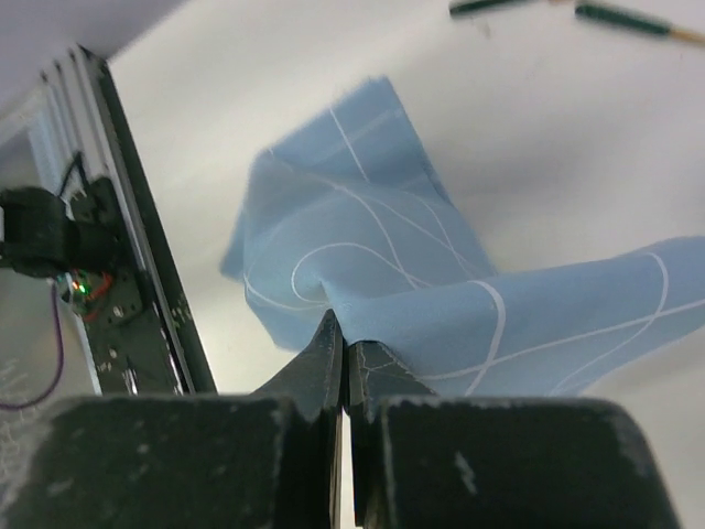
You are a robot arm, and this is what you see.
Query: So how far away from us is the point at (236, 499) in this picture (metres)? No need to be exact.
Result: 0.03 metres.
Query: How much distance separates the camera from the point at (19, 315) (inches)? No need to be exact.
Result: 24 inches.
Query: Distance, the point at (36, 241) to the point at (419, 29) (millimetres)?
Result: 452 millimetres.
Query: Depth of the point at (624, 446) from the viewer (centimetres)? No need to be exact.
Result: 3 centimetres.
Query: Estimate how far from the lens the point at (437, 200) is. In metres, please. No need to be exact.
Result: 0.42 metres.
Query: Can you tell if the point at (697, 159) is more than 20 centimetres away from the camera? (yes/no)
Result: Yes.
